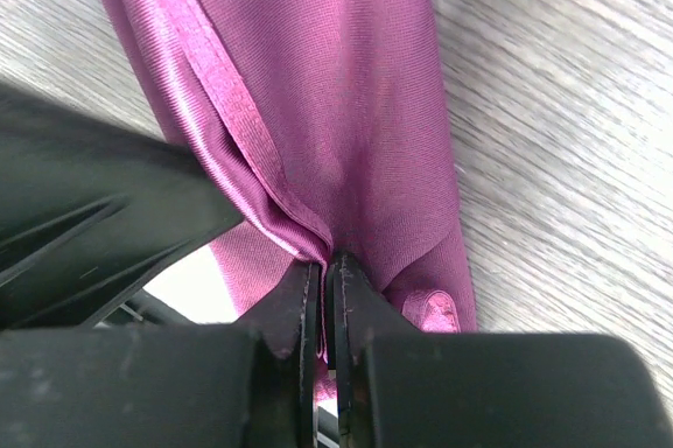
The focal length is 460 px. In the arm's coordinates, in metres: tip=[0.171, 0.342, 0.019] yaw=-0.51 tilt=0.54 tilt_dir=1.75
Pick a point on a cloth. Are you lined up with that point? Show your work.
Cloth: at (280, 46)
Going straight down, the gripper lands at: (337, 252)
Error right in the picture ≈ -0.009 m
Error up in the picture ≈ 0.069 m
Picture right, in the arm's axes = (cos(yaw), sin(yaw)) = (cos(-0.51), sin(-0.51)) = (0.873, -0.488)
Picture up, in the arm's axes = (-sin(yaw), cos(yaw)) = (0.488, 0.873)
Move = error right · picture right + error up · picture up = -0.009 · (0.873, -0.488) + 0.069 · (0.488, 0.873) = (0.026, 0.065) m
New position = tip + move = (0.171, 0.342) + (0.026, 0.065) = (0.197, 0.407) m
Length of the move = √(0.026² + 0.065²) = 0.070 m
Lined up (within 0.02 m)? 0.070 ≥ 0.02, so no
